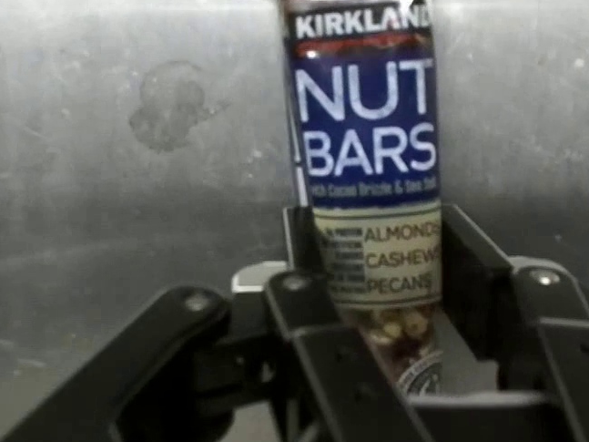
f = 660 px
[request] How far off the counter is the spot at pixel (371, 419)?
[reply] 9.2cm
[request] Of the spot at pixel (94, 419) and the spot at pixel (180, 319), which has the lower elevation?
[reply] the spot at pixel (180, 319)
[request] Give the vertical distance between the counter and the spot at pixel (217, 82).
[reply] 0.0cm
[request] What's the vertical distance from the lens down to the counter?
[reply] 16.9cm
